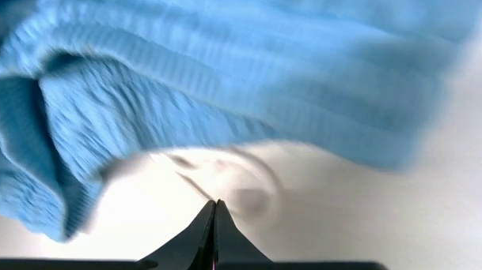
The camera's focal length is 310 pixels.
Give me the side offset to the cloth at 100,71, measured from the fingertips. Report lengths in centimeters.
left by 5.3 centimeters
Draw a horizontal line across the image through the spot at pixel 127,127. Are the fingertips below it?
yes
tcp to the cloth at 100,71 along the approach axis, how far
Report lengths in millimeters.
45 millimeters
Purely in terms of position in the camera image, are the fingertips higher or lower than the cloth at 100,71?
lower
